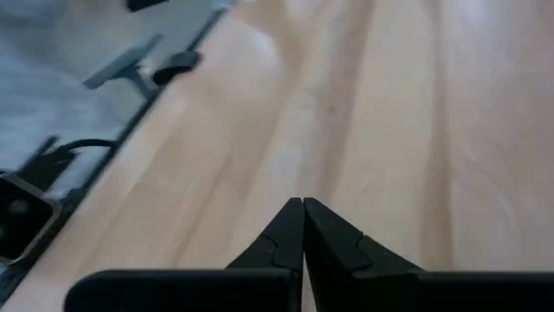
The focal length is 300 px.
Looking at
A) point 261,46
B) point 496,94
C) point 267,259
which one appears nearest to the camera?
point 267,259

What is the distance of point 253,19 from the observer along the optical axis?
0.312 m

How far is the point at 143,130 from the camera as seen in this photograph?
24.4cm

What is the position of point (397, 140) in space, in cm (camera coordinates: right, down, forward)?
(5.9, -0.7, 14.4)

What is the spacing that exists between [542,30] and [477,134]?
0.080 m

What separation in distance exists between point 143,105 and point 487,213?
271mm

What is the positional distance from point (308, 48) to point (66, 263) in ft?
0.721

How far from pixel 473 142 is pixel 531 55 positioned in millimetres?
65

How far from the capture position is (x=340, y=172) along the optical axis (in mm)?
145

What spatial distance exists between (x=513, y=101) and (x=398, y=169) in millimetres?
61

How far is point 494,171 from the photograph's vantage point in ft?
0.388

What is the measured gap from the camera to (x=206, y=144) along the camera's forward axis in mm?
200

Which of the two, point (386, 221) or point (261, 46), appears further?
point (261, 46)

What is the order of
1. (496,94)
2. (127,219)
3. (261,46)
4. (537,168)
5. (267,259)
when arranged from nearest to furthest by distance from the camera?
(267,259) → (537,168) → (496,94) → (127,219) → (261,46)

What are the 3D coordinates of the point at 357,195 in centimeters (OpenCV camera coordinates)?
(3.6, 1.8, 13.3)

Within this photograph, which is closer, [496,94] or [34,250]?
[496,94]

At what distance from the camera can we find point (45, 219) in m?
0.187

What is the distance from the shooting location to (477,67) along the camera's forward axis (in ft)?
0.515

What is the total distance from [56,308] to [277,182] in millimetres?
136

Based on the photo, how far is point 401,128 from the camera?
5.86 inches

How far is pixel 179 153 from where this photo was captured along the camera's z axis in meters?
0.204

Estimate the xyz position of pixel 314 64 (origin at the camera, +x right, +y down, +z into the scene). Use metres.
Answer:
(0.027, -0.066, 0.214)
